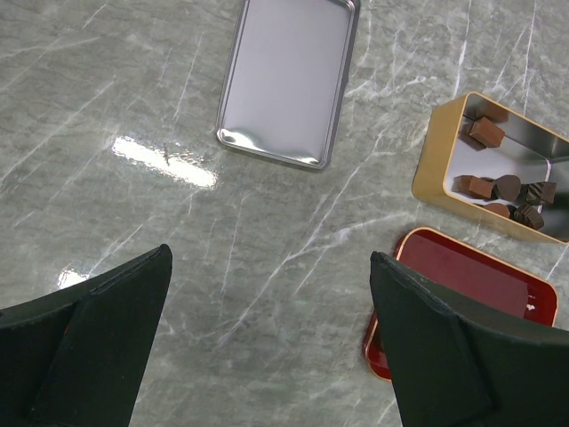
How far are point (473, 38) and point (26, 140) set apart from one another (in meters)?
0.490

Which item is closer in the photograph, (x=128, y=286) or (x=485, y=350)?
(x=485, y=350)

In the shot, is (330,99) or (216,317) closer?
(216,317)

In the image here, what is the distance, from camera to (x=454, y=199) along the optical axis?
354 millimetres

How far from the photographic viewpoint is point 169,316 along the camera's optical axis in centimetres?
32.1

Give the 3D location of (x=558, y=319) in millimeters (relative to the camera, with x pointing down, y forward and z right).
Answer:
(137, 453, 363)

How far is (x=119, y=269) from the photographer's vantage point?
0.380 feet

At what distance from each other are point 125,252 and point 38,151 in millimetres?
111

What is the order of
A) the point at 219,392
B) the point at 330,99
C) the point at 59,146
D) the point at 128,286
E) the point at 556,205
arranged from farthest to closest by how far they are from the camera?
1. the point at 556,205
2. the point at 330,99
3. the point at 219,392
4. the point at 59,146
5. the point at 128,286

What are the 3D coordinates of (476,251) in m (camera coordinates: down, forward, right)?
(0.040, 0.392, 0.220)

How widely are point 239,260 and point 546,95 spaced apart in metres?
0.449

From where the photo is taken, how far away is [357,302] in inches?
14.70

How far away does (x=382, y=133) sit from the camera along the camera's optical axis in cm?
38.3

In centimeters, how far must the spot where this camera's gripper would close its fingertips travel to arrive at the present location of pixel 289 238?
20.4

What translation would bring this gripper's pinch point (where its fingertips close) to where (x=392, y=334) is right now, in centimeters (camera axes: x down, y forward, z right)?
(2.2, -3.2, 4.3)

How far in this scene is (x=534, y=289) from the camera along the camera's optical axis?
1.425 ft

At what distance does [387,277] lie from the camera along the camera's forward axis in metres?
0.123

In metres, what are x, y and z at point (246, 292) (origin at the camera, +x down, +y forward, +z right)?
(0.075, 0.341, -0.036)

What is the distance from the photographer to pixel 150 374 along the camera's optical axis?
317 millimetres

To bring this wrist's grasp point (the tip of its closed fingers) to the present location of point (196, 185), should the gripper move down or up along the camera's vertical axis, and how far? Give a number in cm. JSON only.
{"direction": "up", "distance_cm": 4.6}

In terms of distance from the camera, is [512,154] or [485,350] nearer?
[485,350]

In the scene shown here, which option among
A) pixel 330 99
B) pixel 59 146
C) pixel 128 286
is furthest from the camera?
pixel 330 99

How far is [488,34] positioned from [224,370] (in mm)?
493

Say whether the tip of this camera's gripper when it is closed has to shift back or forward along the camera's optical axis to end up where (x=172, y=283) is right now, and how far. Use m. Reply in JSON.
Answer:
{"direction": "forward", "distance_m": 0.173}

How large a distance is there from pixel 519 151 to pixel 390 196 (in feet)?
0.638

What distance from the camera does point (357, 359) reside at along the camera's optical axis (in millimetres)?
373

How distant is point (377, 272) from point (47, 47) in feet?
1.087
